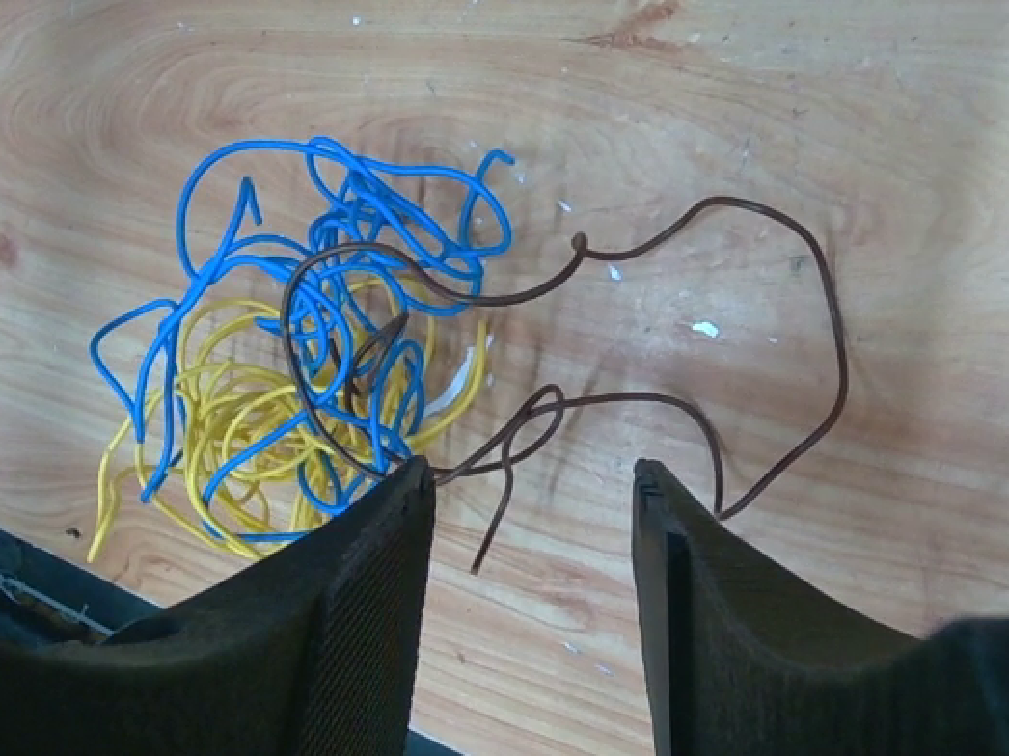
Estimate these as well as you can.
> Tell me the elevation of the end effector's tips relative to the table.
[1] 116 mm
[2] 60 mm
[2] 60 mm
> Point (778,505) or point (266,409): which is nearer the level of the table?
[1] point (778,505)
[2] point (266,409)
[1] point (778,505)
